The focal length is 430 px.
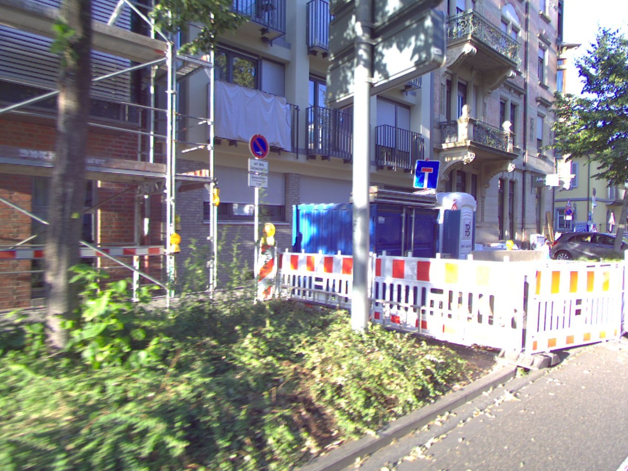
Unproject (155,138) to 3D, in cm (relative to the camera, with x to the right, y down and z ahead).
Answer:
(-336, -198, 903)

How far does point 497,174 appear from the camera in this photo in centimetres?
2010

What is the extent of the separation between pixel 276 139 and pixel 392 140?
5943mm

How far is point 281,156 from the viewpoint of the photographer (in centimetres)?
1100

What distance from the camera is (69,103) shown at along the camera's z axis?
3.09 meters

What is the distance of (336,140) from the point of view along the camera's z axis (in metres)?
13.1

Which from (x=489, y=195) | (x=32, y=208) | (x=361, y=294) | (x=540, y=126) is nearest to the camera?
(x=361, y=294)

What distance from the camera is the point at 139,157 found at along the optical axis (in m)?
8.58

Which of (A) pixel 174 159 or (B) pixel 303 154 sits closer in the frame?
(A) pixel 174 159

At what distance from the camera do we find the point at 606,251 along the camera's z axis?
14.3 meters

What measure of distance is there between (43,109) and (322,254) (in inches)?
197

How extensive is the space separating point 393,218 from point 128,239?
5.36 meters

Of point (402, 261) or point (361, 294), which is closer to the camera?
point (402, 261)

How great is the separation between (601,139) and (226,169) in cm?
1264

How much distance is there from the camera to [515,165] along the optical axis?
21.3 meters

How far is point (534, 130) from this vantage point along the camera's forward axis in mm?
22630

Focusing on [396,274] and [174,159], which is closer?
[396,274]

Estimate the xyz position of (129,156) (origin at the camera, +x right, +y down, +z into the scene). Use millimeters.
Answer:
(-3748, -1554, 8671)

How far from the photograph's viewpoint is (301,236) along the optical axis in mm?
7972

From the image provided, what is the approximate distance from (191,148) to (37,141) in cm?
295

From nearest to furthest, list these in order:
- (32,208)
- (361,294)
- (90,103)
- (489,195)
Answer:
(90,103)
(361,294)
(32,208)
(489,195)

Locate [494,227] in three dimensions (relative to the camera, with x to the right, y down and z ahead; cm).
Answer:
(835, -37, 1998)

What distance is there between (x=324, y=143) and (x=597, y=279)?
343 inches
